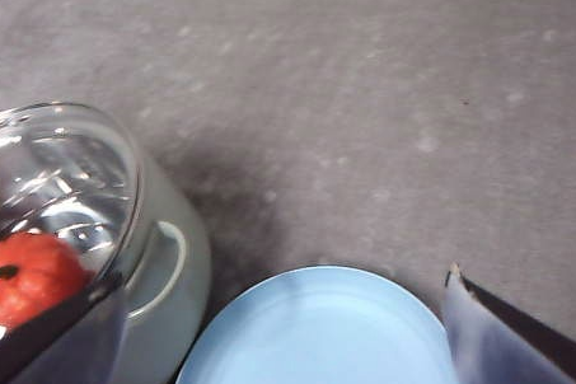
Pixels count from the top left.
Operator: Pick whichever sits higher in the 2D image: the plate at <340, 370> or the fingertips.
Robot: the fingertips
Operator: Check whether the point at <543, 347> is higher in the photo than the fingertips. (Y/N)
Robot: N
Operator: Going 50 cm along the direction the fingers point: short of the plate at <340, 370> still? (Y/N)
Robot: N
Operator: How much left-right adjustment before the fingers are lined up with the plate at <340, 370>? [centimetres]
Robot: 3.8 cm right
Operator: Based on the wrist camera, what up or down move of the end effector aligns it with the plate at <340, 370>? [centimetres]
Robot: 19.9 cm down
